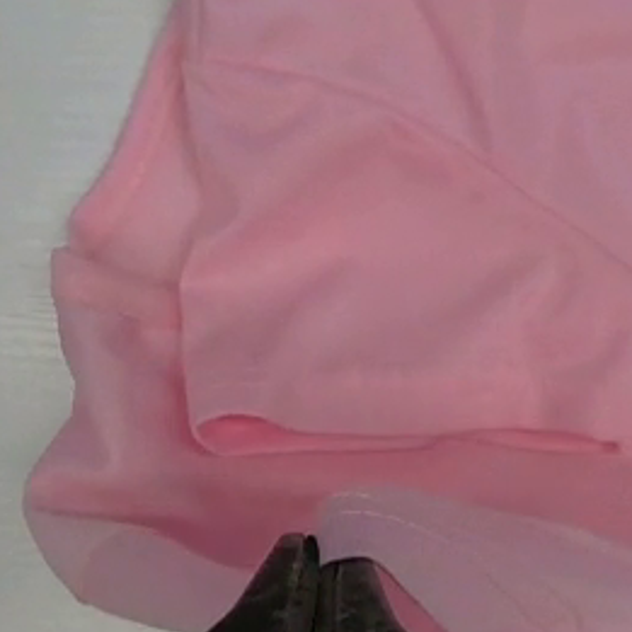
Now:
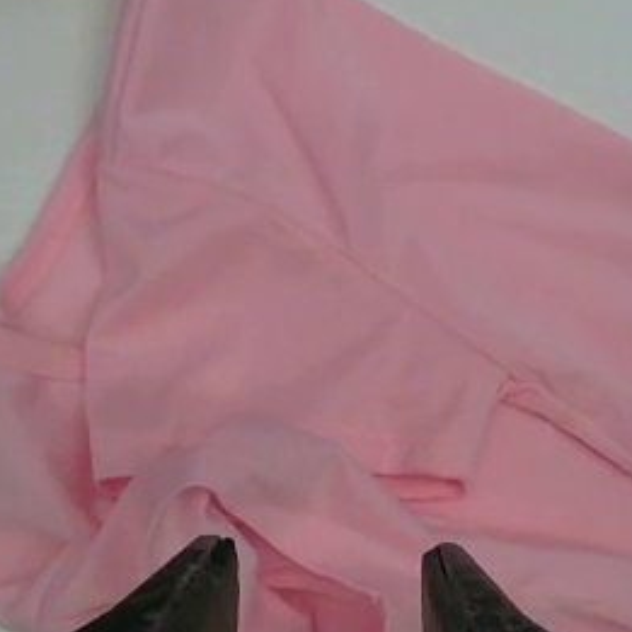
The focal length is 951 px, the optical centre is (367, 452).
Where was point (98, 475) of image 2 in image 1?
[200, 441]
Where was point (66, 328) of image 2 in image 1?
[159, 263]
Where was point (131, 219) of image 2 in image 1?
[228, 127]
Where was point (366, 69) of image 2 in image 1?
out of view
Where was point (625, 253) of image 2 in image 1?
out of view
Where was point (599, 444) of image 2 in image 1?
out of view
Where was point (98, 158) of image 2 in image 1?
[185, 53]
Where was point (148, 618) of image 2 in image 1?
on the gripper
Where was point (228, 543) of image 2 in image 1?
on the gripper
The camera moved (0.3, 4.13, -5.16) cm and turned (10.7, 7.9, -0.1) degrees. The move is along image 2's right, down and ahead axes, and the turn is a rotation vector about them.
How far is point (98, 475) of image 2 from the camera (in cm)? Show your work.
Match in image 1: (200, 441)
Lens distortion: small
Corrected for the turn = (200, 441) rotated by (-10.7, -7.9, 0.1) degrees = (56, 623)
Disparity in y = 623 − 475 = 148 px
Pixels from centre = 623 − 452 = 171 px
Depth = (focal length × move down − pixels from centre × move ahead) ÷ disparity = (951 × 4.13 − 171 × (-5.16)) ÷ 148 = (3927.63 − (-882.36)) ÷ 148 = 4809.99 ÷ 148 = 32.5 cm
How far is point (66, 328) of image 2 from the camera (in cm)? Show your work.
Match in image 1: (159, 263)
Lens distortion: small
Corrected for the turn = (159, 263) rotated by (-10.7, -7.9, 0.1) degrees = (22, 439)
Disparity in y = 439 − 328 = 111 px
Pixels from centre = 439 − 452 = -13 px
Depth = (focal length × move down − pixels from centre × move ahead) ÷ disparity = (951 × 4.13 − (-13) × (-5.16)) ÷ 111 = (3927.63 − 67.08) ÷ 111 = 3860.55 ÷ 111 = 34.8 cm
